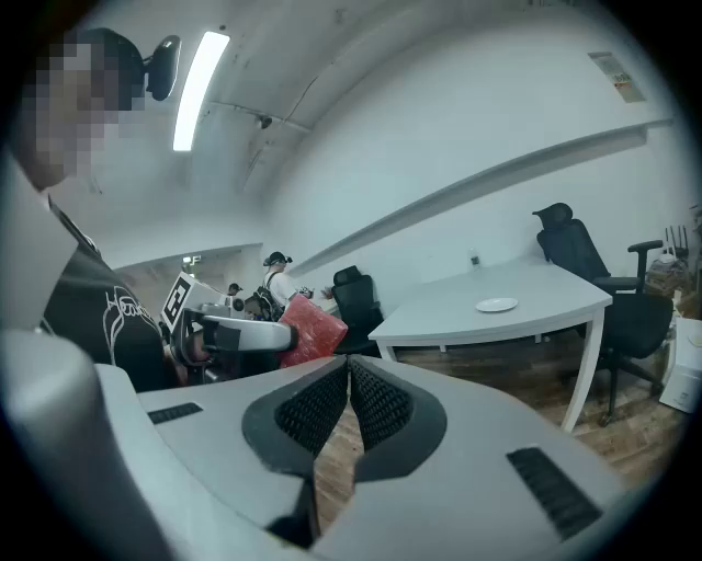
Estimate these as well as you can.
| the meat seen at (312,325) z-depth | 13 centimeters |
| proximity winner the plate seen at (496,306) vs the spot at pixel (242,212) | the plate seen at (496,306) |
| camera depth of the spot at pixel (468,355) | 126 centimeters |
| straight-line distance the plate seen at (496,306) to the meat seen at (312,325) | 76 centimeters |
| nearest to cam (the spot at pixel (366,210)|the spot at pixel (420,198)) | the spot at pixel (420,198) |
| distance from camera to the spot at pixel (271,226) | 280 centimeters |
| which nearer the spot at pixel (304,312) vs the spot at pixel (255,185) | the spot at pixel (304,312) |
